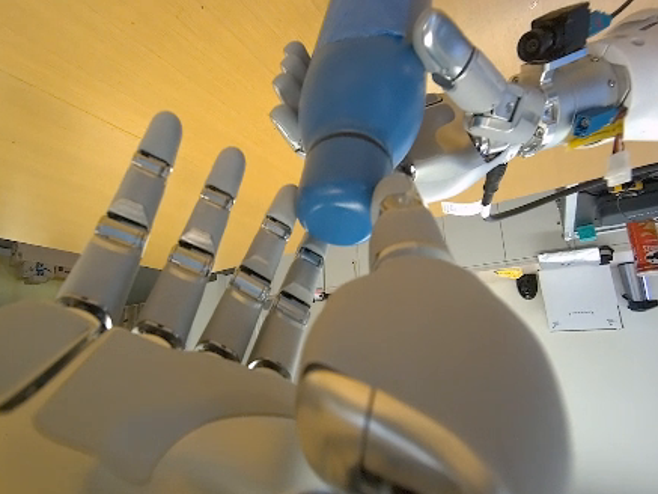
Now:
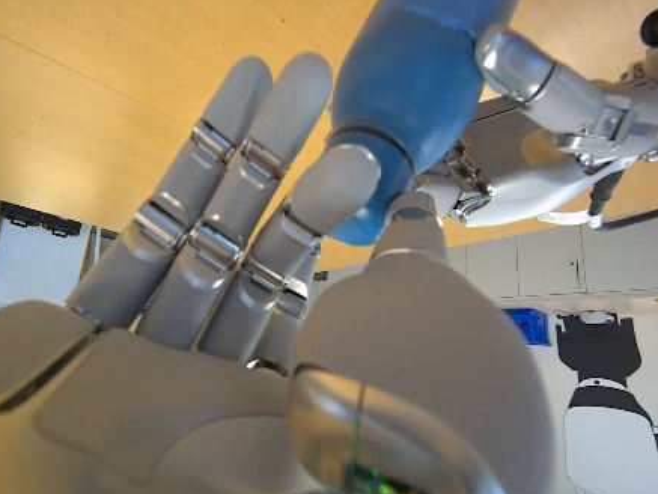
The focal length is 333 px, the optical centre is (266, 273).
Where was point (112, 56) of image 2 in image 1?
out of view
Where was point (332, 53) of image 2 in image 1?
[250, 44]
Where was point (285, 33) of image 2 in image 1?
[202, 20]
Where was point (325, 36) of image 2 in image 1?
[243, 26]
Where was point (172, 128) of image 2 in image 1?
[66, 114]
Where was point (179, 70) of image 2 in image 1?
[76, 46]
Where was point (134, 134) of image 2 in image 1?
[14, 118]
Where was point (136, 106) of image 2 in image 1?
[16, 84]
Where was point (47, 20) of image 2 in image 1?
out of view
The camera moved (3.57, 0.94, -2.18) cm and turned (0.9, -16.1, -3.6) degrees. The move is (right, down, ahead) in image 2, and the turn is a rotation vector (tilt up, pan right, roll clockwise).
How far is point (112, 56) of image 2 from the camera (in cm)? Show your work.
In image 1: out of view, so can't triangulate
Estimated depth ≈ 55.9 cm
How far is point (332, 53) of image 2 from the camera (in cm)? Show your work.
In image 1: (250, 44)
Lens distortion: small, but non-square pixels can throw off triangulation
Estimated depth ≈ 53.0 cm
